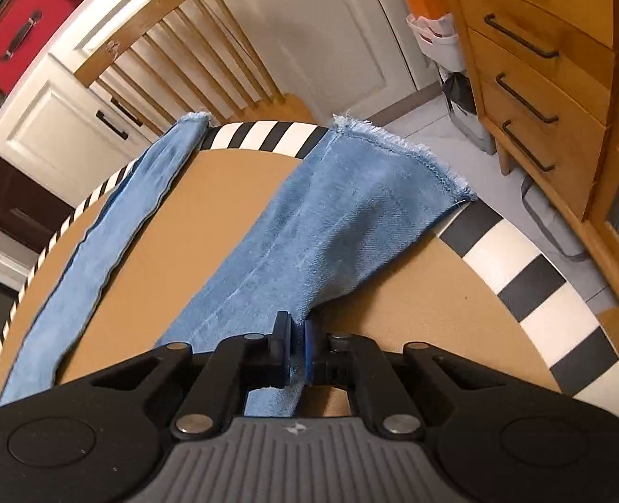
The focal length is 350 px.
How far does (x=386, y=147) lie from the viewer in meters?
0.172

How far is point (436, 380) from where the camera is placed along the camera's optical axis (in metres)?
0.072

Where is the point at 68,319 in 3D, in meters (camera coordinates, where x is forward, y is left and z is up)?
(0.305, 0.257, -0.073)

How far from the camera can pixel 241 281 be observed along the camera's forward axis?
187 mm

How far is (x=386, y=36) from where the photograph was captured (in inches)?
36.63

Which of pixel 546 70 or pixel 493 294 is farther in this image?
pixel 546 70

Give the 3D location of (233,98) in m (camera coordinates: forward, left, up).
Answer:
(0.915, 0.215, 0.435)

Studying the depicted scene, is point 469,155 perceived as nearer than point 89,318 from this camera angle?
No

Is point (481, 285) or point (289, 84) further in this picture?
point (289, 84)

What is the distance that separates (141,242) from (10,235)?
7.298 ft

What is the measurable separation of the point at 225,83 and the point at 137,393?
975 millimetres

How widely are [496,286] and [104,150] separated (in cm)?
119.4

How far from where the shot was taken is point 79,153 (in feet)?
3.157

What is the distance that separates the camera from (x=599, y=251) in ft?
1.773

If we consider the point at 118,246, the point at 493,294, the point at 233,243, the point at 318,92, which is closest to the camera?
the point at 493,294

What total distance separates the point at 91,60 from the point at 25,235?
1658 mm

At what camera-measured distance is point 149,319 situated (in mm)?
247

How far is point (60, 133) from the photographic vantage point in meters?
0.882

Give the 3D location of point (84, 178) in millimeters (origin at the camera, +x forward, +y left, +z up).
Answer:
(1040, 798, 257)

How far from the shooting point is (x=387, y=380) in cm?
7.6

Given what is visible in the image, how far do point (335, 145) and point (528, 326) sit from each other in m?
0.132

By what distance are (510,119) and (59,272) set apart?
90.9 cm

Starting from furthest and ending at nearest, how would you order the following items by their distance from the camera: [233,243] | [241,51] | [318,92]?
1. [318,92]
2. [241,51]
3. [233,243]
